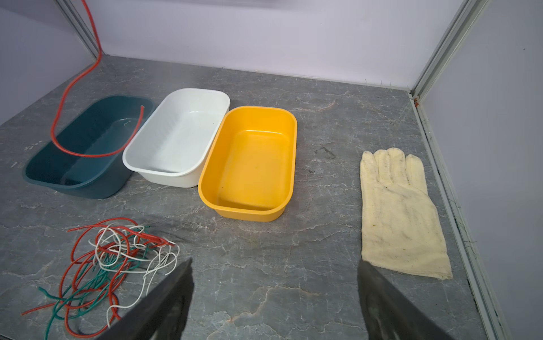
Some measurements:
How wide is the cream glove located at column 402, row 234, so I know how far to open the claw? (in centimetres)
13 cm
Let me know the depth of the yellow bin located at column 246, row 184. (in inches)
16 in
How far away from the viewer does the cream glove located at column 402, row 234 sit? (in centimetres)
33 cm
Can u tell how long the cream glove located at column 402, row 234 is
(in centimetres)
22 cm
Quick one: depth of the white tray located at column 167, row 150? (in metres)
0.45 m
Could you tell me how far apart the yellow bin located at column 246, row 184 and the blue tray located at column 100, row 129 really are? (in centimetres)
41 cm
